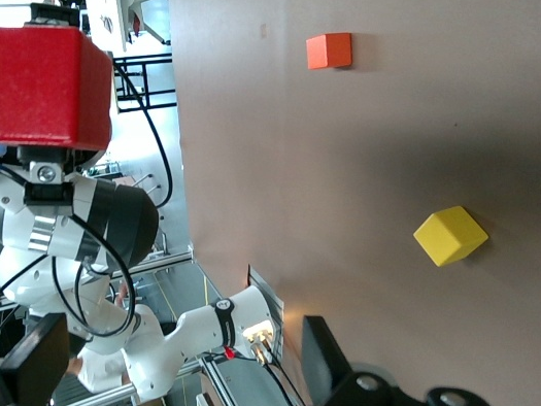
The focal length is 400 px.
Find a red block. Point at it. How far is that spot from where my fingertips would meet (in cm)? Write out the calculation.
Where the fingertips would meet: at (189, 325), depth: about 16.4 cm
Red block: at (38, 80), depth: about 17.0 cm
Ahead = object depth - fingertip depth = 17.0 - 16.4 = 0.6 cm
Right of the fingertips: about -6.5 cm
Down from the fingertips: about -10.2 cm
Straight-line distance = sqrt(ahead^2 + right^2 + down^2) = sqrt(0.6^2 + (-6.5)^2 + (-10.2)^2) = 12.1 cm
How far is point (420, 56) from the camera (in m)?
0.50
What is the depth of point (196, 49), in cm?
123.6
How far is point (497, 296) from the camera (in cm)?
46.6
